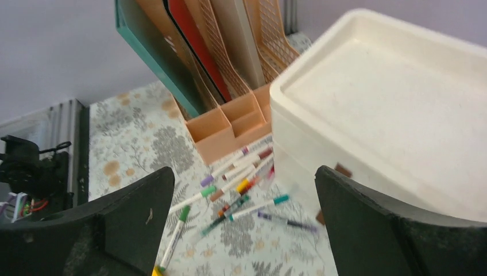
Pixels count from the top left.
In image terms, to be aligned with the gripper, the peach file organizer at 234,125 must travel to the right.
The peach file organizer at 234,125, when compared with the teal folder in the photo, sits on the right.
The vertical direction in the picture that takes the peach file organizer at 234,125 to the teal folder is up.
